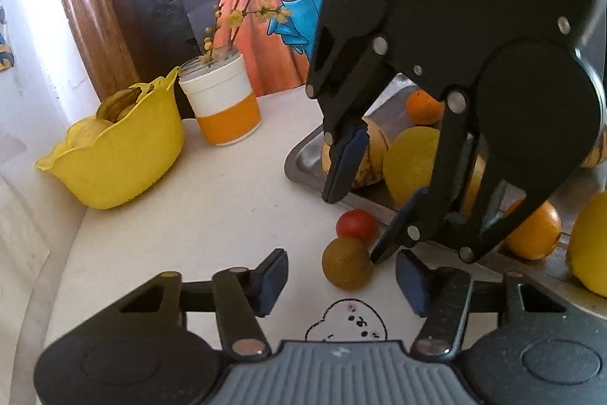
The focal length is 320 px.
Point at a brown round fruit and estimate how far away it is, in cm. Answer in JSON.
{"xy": [347, 263], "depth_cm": 15.7}
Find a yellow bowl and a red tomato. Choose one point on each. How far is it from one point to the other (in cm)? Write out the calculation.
Yellow bowl: pixel (122, 157), depth ≈ 25.5 cm
Red tomato: pixel (357, 224), depth ≈ 17.8 cm
Offset across the image ≈ 22.9 cm
Depth offset = 25.5 − 17.8 = 7.7 cm
Total distance = √(offset across the image² + depth offset²) = √(22.9² + 7.7²) = 24.2 cm
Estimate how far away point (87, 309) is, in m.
0.179
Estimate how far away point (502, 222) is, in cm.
9.5
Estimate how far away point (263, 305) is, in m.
0.110
